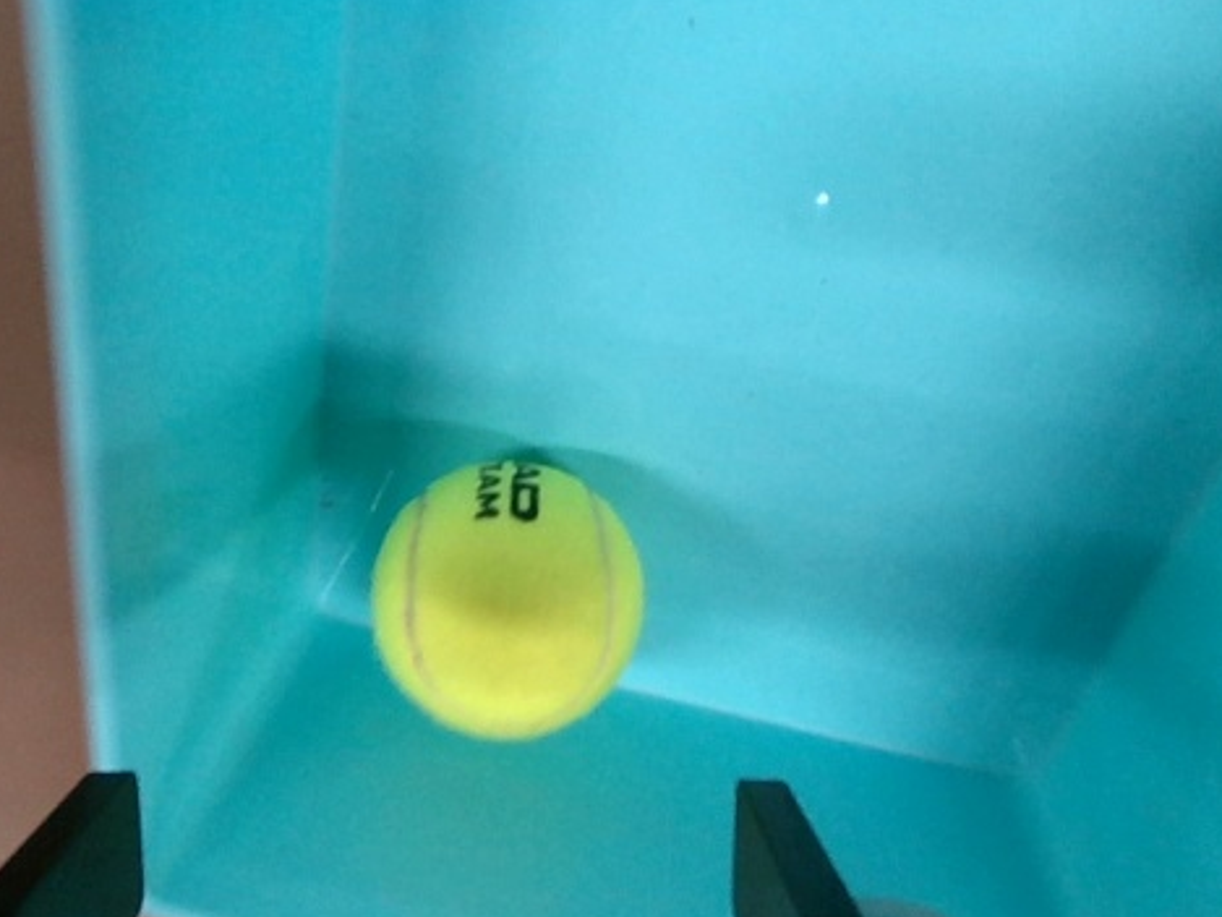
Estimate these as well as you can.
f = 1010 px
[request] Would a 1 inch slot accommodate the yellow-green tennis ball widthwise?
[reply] Nope
